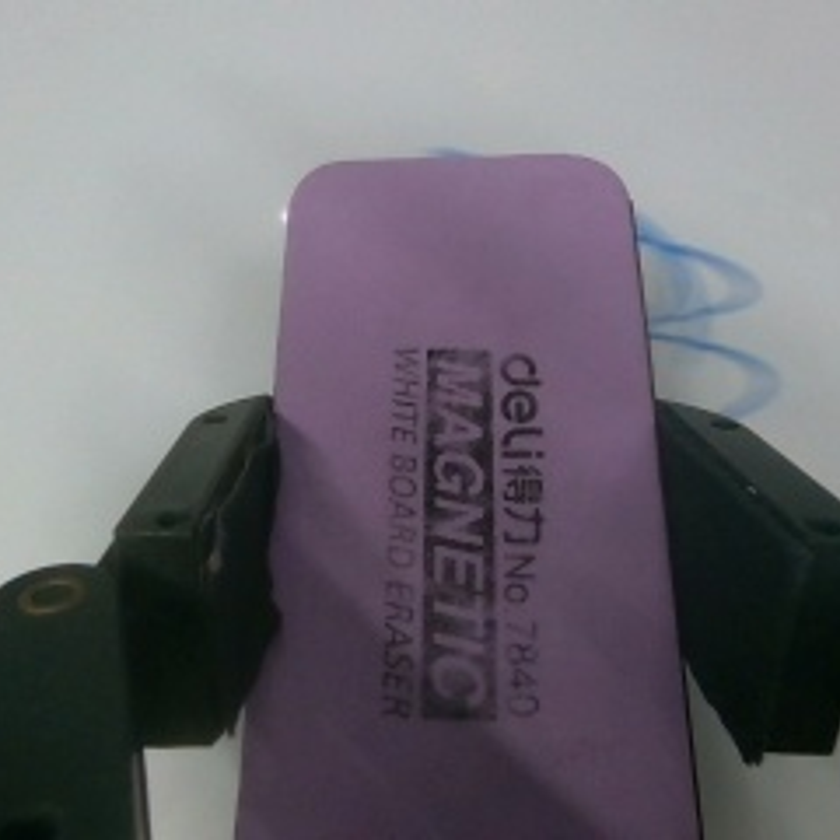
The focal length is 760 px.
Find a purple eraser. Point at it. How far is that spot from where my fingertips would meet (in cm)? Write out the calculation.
Where the fingertips would meet: pixel (443, 463), depth ≈ 11.2 cm
Purple eraser: pixel (463, 712), depth ≈ 7.8 cm
Forward = object depth - fingertip depth = 7.8 - 11.2 = -3.4 cm
Right of the fingertips ≈ -0.1 cm
Down from the fingertips ≈ 2.3 cm
Total distance = √(forward² + right² + down²) = √((-3.4)² + (-0.1)² + 2.3²) = 4.1 cm
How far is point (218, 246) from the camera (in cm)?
14.6
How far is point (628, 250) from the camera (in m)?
0.091
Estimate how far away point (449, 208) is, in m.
0.094
